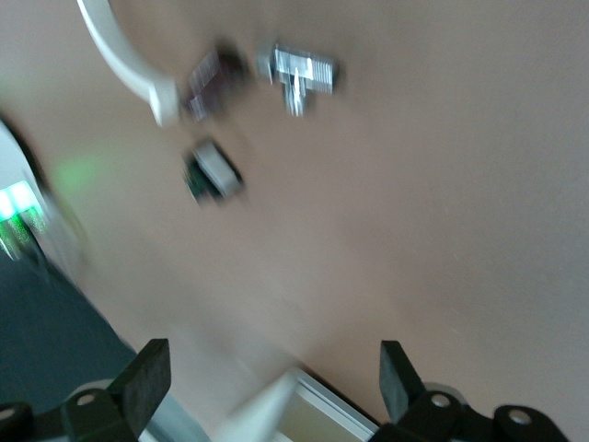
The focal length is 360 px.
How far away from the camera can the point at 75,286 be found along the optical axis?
68.5 centimetres

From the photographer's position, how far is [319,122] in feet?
0.903

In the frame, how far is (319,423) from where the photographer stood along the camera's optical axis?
0.472 m

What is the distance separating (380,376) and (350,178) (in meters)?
0.173

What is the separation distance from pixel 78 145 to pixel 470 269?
1.489 ft

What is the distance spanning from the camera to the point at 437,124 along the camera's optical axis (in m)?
0.237

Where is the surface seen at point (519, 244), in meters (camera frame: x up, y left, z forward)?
(-0.014, -0.160, 0.256)

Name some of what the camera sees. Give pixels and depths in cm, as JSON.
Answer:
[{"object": "brown block", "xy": [213, 75], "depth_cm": 26.6}, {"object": "metal T-piece", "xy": [296, 73], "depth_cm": 24.3}]

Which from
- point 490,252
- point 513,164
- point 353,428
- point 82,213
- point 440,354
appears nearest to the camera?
point 513,164

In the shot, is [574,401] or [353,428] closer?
[574,401]

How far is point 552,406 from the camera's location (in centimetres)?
32.2

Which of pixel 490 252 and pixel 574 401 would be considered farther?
pixel 574 401

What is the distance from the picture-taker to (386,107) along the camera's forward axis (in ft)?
0.808

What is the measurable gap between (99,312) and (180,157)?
0.512m

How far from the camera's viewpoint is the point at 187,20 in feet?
0.915

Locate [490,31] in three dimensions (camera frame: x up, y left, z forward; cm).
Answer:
(10.9, -10.9, 19.9)

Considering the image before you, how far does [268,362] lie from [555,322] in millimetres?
357

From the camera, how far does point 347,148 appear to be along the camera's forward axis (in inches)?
10.88
